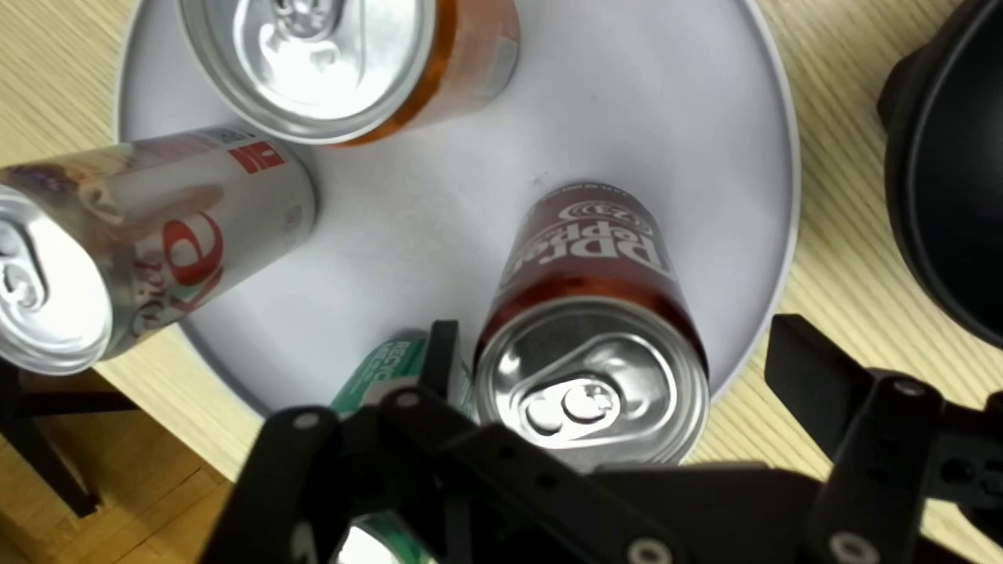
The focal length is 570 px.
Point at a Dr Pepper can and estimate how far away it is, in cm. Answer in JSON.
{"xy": [590, 373], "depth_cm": 13.5}
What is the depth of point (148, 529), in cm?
144.7
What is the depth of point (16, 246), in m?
0.144
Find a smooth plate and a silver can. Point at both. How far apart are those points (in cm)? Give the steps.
Smooth plate: at (642, 106), depth ≈ 20.4 cm
Silver can: at (144, 222), depth ≈ 15.5 cm
Difference across the image ≈ 15.4 cm
Depth difference = 20.4 - 15.5 = 4.9 cm
Straight-line distance = √(difference across the image² + depth difference²) = √(15.4² + 4.9²) = 16.2 cm
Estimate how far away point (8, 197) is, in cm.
13.9
